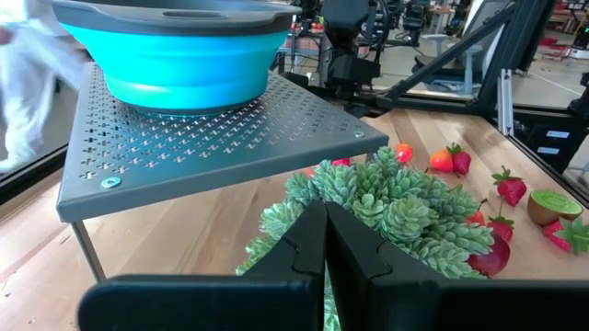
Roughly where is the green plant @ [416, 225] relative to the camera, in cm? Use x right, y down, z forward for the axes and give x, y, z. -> (5.8, 2.8, 14.3)
